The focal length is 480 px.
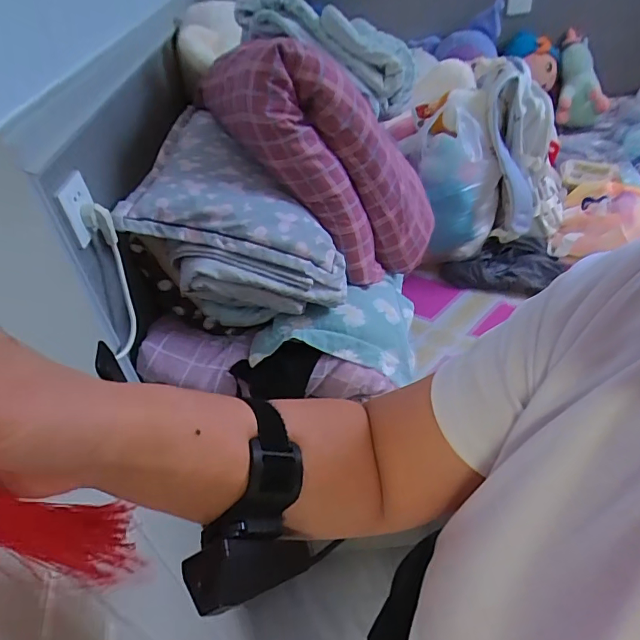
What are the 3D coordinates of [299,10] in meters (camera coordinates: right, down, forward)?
(-0.038, -0.582, 0.895)

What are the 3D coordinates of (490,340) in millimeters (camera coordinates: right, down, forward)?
(104, 12, 291)

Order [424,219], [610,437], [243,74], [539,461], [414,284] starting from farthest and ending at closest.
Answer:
[414,284]
[424,219]
[243,74]
[539,461]
[610,437]

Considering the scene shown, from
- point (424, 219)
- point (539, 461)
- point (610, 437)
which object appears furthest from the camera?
point (424, 219)

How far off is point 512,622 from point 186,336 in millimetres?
752

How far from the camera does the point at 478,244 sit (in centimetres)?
126.1

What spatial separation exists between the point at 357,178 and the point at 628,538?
77.9 centimetres

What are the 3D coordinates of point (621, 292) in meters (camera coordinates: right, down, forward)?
(0.141, -0.013, 0.223)

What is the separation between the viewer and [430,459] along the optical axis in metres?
0.295

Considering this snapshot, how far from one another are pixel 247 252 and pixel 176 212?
0.129m

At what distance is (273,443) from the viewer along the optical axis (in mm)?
269

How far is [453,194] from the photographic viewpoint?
3.614 feet

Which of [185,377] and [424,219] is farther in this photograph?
[424,219]

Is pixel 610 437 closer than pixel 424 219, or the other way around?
pixel 610 437

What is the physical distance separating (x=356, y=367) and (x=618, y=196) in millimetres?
928

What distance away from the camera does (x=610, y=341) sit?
218 millimetres

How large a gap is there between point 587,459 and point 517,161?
43.68 inches

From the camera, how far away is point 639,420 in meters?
0.198

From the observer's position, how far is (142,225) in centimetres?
76.4

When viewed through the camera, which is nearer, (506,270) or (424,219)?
(424,219)

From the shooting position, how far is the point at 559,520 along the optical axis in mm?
213

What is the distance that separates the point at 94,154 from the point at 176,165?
417 millimetres

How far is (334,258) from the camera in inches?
32.66
